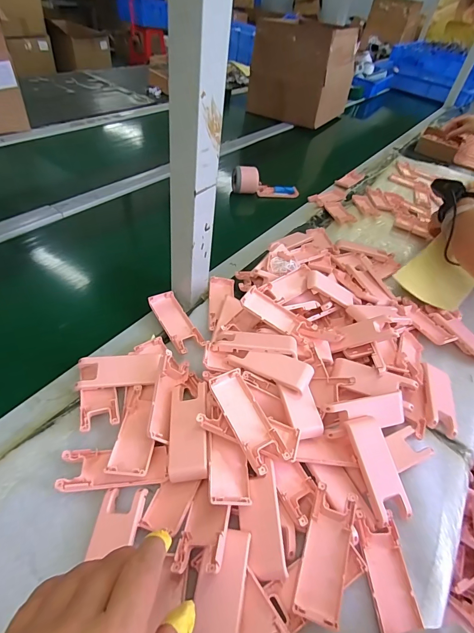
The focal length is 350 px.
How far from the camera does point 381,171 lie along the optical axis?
3.296 ft

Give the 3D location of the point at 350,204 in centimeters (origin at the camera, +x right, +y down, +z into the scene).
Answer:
(27.1, -26.5, 82.9)

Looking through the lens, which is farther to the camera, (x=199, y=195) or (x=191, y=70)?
(x=199, y=195)

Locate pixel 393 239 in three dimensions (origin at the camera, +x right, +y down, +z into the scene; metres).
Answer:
(0.333, -0.164, 0.740)

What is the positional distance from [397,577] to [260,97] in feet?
4.546

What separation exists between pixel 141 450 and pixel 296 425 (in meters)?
0.165

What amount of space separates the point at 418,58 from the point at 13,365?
2801 millimetres

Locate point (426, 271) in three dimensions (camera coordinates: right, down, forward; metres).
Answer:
(0.328, -0.078, 0.600)

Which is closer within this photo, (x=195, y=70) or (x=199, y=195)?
(x=195, y=70)

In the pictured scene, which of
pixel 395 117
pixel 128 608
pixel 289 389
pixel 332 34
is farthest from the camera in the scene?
pixel 395 117

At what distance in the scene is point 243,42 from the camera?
5.380 ft

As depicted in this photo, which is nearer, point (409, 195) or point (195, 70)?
point (195, 70)

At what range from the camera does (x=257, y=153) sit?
4.502ft

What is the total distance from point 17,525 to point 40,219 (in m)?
0.517

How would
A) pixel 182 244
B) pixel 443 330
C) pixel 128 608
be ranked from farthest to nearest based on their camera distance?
pixel 443 330 → pixel 182 244 → pixel 128 608

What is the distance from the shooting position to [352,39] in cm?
121.5

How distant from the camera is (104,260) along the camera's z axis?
157.4 centimetres

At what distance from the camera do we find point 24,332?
2.803ft

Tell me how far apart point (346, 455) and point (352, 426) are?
0.035 m

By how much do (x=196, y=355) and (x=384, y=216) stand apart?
0.580 meters

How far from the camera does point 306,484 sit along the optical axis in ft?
1.146

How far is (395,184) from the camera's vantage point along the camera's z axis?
0.958 meters

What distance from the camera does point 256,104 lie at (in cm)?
126.5
